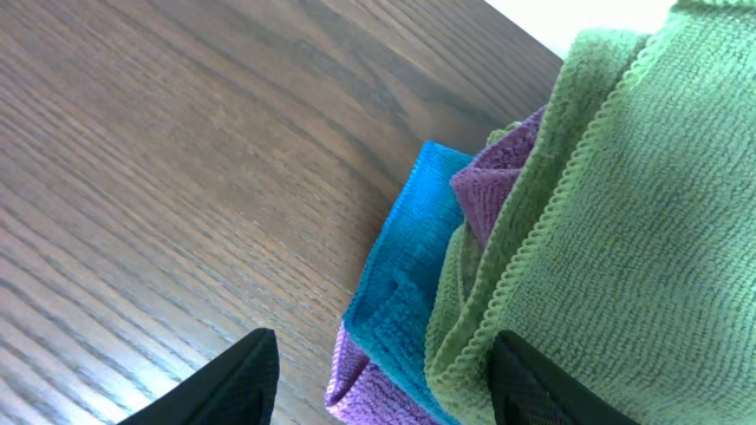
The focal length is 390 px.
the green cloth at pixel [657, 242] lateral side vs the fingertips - Right.
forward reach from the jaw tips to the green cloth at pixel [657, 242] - 1.8 cm.
